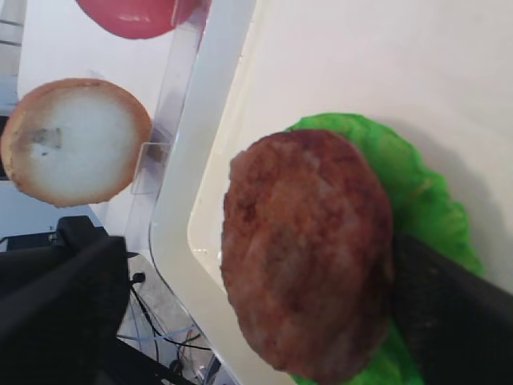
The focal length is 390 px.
[request] In this wrist-cam shot, is the patty right of the fingers? Yes or no?
[reply] yes
